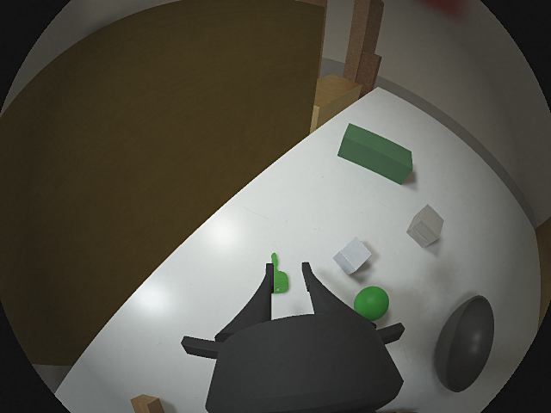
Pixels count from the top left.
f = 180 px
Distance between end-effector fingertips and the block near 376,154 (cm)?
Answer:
22 cm.
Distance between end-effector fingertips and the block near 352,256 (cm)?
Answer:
8 cm.
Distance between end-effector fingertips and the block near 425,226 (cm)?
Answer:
19 cm.
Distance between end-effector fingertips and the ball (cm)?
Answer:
9 cm.
